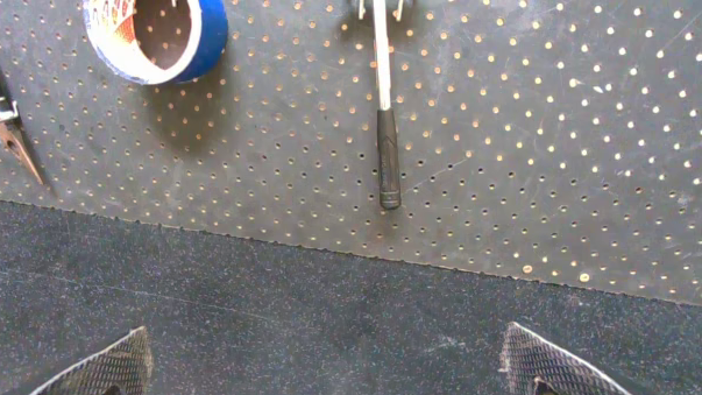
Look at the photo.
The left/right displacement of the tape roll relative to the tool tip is 0.151 metres left.
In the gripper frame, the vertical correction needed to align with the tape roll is 0.051 metres up.
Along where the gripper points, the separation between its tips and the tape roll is 0.281 metres.
